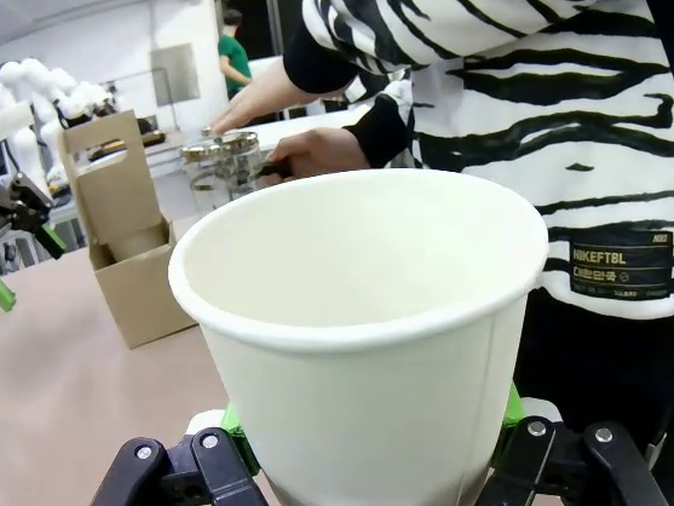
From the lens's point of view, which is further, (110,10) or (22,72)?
(110,10)

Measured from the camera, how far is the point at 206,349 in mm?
396

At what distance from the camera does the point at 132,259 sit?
386 mm

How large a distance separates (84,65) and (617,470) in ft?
22.25

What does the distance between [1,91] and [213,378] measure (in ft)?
6.40

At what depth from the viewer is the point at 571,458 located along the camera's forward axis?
83mm

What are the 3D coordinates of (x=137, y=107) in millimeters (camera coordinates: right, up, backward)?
(-2864, 2085, -5637)

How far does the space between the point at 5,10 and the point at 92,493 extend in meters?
5.49

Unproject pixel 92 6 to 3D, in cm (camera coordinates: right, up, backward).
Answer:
(-343.5, 343.7, -480.8)

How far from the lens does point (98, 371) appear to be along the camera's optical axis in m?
0.38

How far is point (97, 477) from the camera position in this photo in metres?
0.26

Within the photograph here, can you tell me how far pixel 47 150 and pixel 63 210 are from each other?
0.93m

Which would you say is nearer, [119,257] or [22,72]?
[119,257]

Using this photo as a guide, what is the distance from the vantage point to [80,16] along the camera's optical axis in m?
4.86

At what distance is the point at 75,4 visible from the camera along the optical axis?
14.344ft

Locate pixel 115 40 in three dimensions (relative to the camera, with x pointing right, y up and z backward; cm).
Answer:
(-316.5, 301.9, -521.9)

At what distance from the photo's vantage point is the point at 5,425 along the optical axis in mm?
307

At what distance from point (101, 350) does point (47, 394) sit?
79 mm

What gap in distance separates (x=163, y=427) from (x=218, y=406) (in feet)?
0.16

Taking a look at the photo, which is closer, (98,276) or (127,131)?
(98,276)

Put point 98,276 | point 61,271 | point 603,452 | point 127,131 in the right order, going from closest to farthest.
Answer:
point 603,452, point 98,276, point 127,131, point 61,271

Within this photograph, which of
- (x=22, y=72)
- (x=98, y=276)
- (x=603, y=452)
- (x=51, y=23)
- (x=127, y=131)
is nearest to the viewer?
(x=603, y=452)

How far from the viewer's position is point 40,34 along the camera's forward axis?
467.5 centimetres
